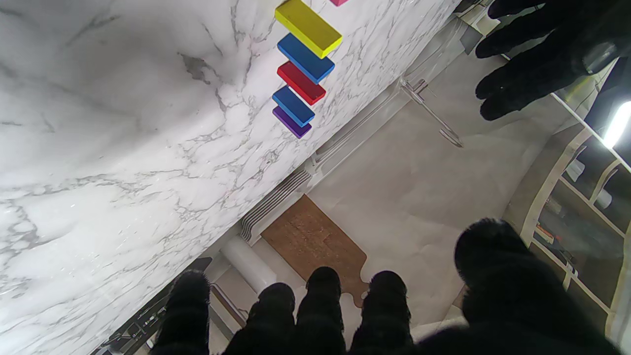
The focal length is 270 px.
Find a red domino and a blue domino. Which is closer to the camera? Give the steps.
Red domino: at (316, 94), depth: about 23.4 cm
Blue domino: at (316, 67), depth: about 20.1 cm
Comparison: 20.1 < 23.4
Closer to the camera: blue domino
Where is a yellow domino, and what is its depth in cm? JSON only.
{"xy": [318, 36], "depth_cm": 17.5}
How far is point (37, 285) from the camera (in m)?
0.20
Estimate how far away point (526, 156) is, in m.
0.89
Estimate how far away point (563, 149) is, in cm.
84.6
